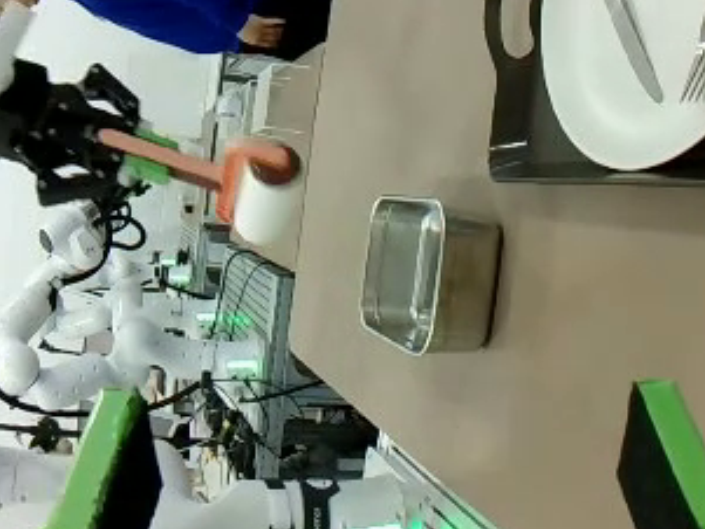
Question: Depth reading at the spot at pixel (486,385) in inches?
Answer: Depth: 26.6 inches.

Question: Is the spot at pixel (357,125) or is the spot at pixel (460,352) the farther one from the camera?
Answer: The spot at pixel (357,125) is deeper.

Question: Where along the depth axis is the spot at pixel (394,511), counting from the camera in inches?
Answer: About 44.9 inches.

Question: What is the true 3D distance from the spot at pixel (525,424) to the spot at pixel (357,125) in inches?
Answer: Best guess: 22.6 inches.

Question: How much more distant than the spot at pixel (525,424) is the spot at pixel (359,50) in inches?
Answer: Close to 19.5 inches.

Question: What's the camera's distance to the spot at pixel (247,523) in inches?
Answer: Estimated at 42.6 inches.

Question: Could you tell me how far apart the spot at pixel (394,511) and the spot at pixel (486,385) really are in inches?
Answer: About 20.7 inches.

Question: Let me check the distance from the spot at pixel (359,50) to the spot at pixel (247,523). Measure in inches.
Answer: ~25.3 inches

